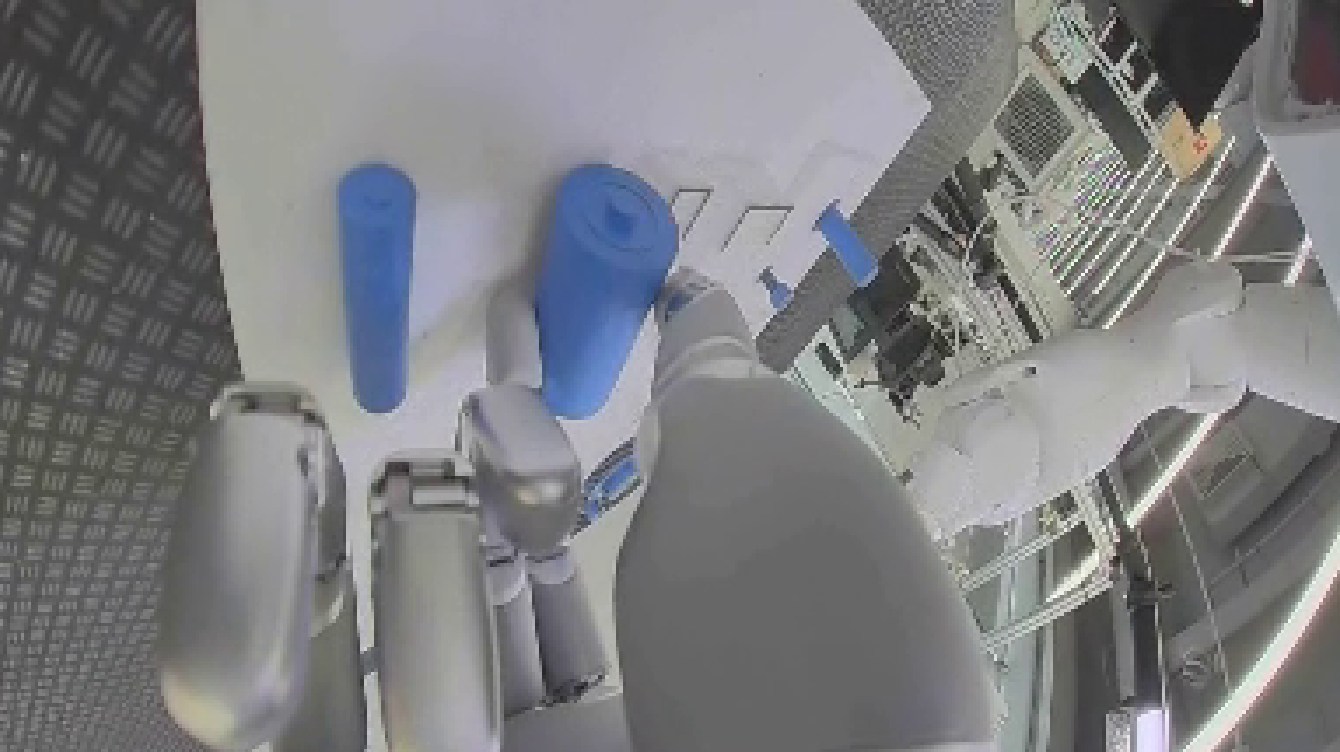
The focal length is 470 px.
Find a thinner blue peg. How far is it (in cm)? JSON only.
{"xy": [376, 281], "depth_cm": 7.6}
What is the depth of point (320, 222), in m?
0.077
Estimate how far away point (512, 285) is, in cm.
13.0
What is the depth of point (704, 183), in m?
0.134
